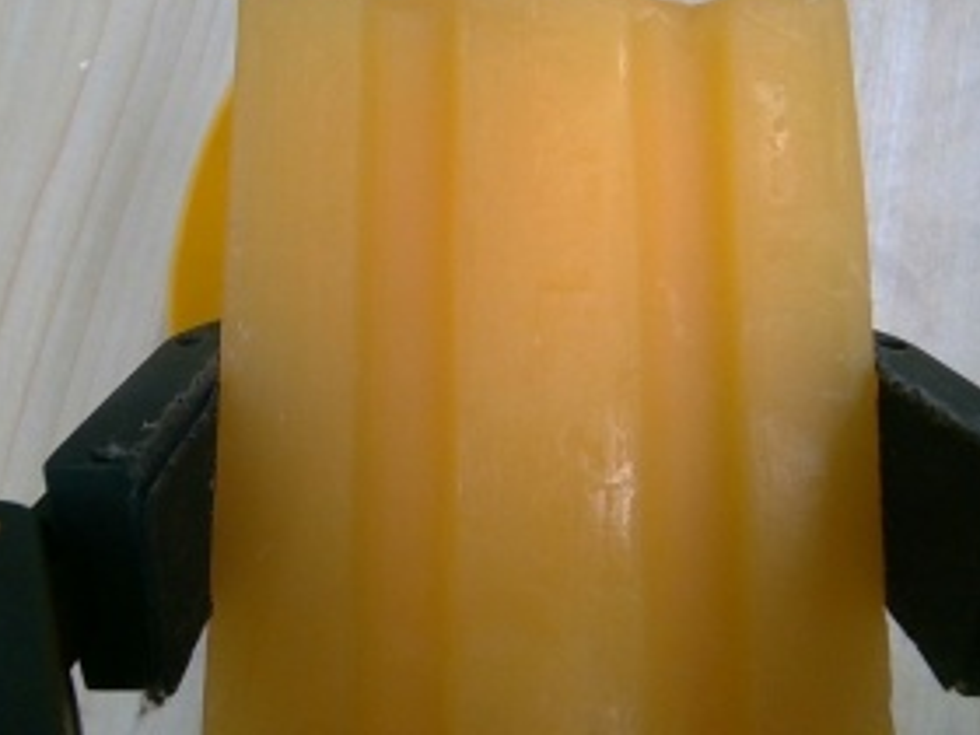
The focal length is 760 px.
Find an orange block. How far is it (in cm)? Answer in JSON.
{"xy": [544, 369], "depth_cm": 7.4}
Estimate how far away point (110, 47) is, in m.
0.223
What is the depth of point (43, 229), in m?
0.214
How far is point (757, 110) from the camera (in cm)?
7.9
